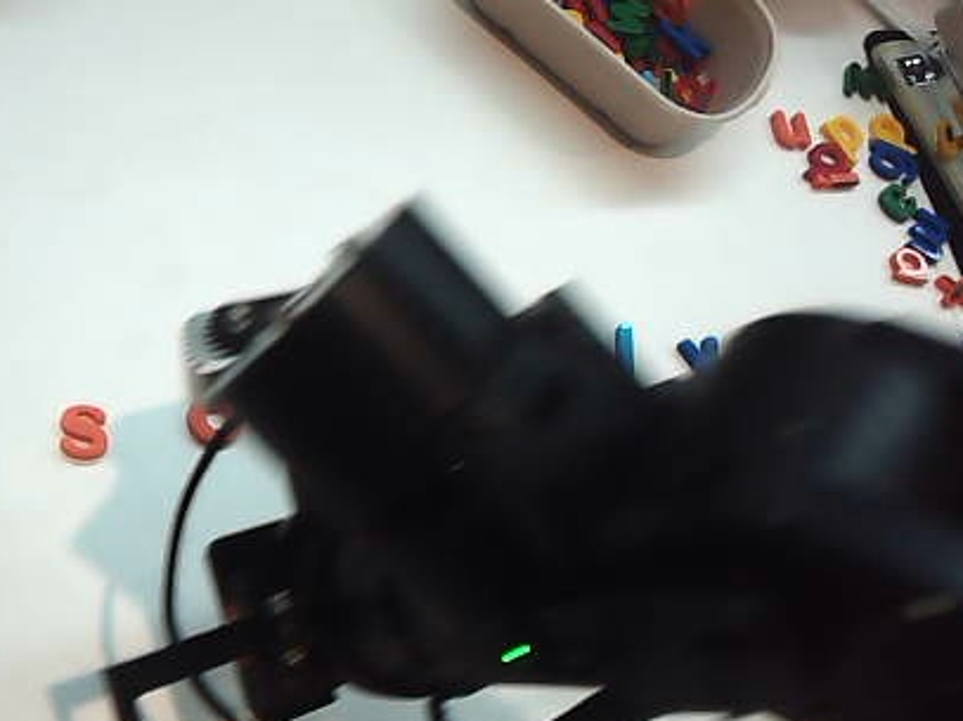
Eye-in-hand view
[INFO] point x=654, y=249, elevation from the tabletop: 0 mm
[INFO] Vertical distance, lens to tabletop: 447 mm
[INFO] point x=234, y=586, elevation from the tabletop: 135 mm
